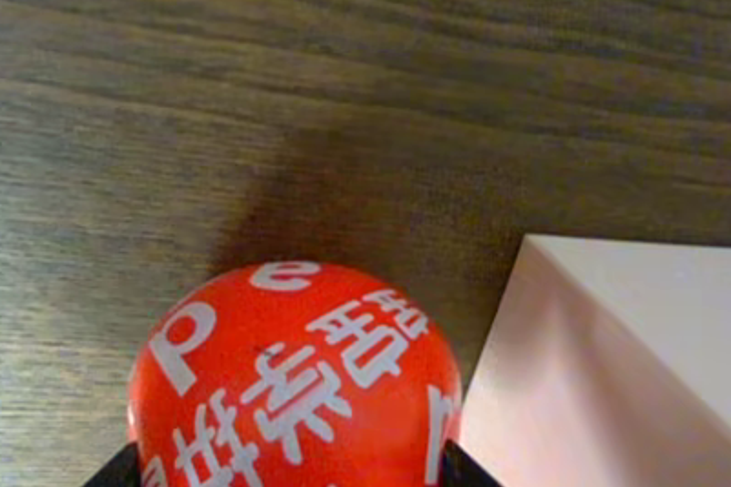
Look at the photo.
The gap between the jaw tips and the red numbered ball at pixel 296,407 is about 0.028 m.
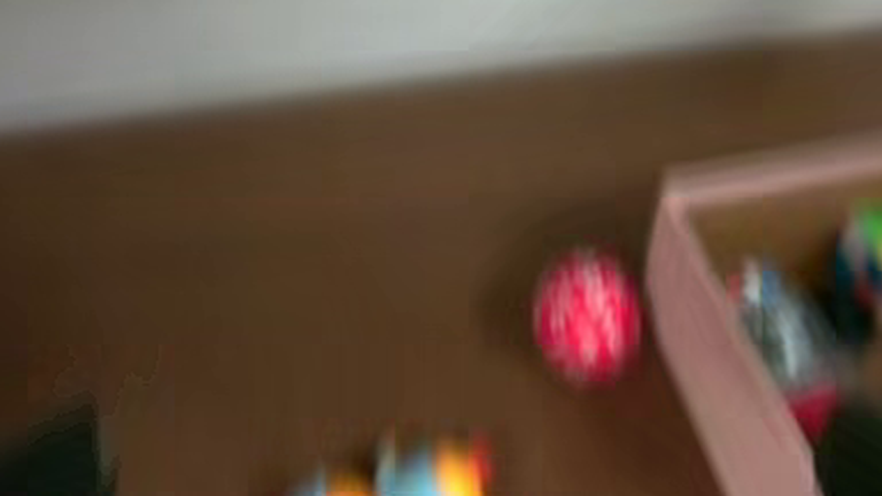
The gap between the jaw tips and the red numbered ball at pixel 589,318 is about 0.342 m.
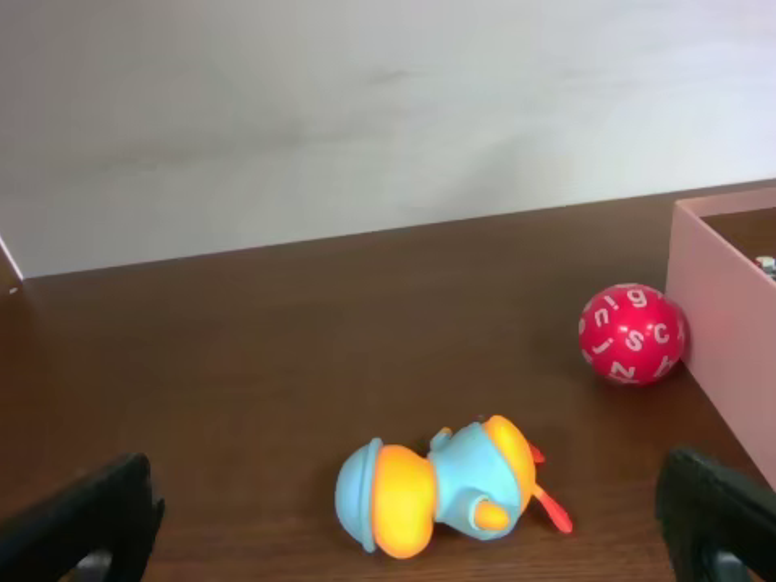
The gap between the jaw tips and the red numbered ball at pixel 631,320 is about 0.261 m.
